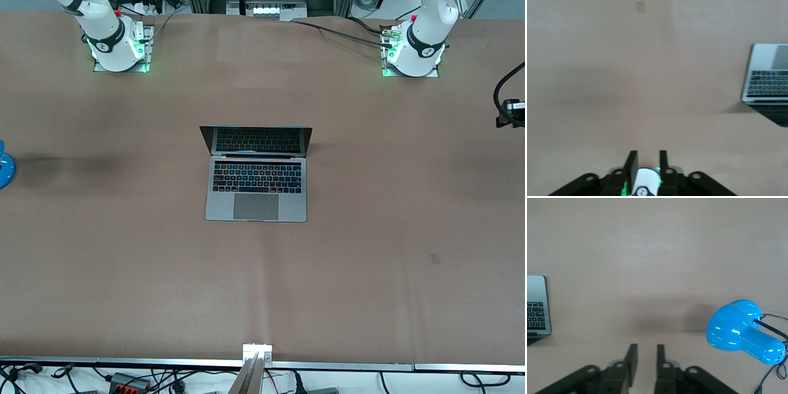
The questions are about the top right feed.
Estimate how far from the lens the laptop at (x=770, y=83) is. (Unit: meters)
Roughly 0.586 meters.
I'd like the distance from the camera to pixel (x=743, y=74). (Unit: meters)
Roughly 0.574 meters.
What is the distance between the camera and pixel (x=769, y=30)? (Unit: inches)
The camera is 20.5 inches from pixel (x=769, y=30).
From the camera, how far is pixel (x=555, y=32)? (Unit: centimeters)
Its depth is about 49.2 centimeters.
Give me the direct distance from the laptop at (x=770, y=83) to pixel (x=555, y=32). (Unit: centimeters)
~76.2 centimeters
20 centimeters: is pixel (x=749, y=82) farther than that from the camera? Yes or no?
yes
